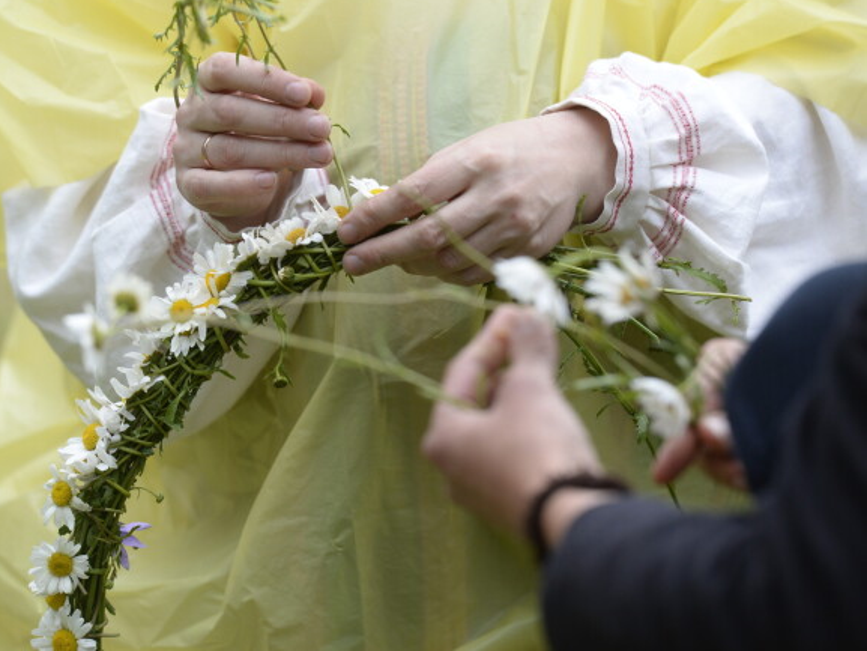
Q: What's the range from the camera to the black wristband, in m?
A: around 1.038 m
